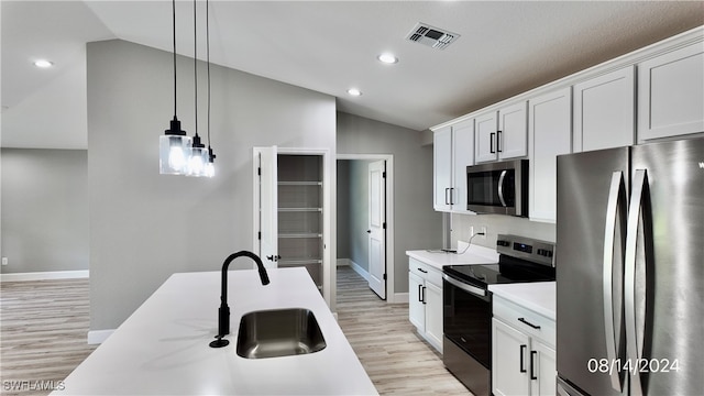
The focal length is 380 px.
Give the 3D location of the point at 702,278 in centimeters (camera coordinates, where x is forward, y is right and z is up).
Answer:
(118, 109, -25)

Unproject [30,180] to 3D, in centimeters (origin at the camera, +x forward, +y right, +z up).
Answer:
(671, -569, 30)

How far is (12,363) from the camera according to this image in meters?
3.44

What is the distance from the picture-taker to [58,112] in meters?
5.19

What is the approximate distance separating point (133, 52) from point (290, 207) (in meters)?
2.42

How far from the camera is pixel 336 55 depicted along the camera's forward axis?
10.4 ft

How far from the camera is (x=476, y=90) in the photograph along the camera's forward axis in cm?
333

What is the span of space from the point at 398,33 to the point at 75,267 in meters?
7.33

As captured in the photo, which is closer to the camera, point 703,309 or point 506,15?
point 703,309

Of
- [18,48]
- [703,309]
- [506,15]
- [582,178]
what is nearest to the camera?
[703,309]

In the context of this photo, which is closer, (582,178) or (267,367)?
(267,367)

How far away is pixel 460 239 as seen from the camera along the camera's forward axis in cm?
420

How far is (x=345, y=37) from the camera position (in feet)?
9.21

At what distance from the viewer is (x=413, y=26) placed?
7.98 ft

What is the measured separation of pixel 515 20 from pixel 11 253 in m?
8.56

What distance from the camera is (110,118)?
3.92 m

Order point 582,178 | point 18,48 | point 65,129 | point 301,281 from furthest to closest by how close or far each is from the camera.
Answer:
point 65,129 → point 18,48 → point 301,281 → point 582,178

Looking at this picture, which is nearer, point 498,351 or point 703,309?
point 703,309

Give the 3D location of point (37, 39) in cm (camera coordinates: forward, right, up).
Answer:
(329, -273, 138)

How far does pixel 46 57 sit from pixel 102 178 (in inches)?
49.6

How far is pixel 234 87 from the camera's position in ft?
13.7

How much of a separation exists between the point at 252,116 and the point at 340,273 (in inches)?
154

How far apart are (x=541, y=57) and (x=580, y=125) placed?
1.99 ft
